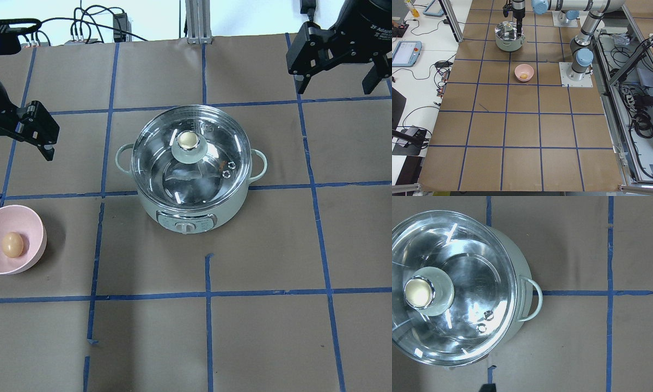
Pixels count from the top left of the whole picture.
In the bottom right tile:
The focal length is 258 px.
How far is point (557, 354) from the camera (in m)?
0.528
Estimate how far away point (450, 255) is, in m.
0.493
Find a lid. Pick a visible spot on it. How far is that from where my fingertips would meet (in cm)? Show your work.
Where the fingertips would meet: pixel (573, 387), depth: about 16.0 cm
Lid: pixel (470, 322), depth: about 49.4 cm
Forward = object depth - fingertip depth = 49.4 - 16.0 = 33.4 cm
Right of the fingertips: about -17.2 cm
Down from the fingertips: about -0.4 cm
Straight-line distance = sqrt(forward^2 + right^2 + down^2) = sqrt(33.4^2 + (-17.2)^2 + (-0.4)^2) = 37.6 cm
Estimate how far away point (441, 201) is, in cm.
52.9
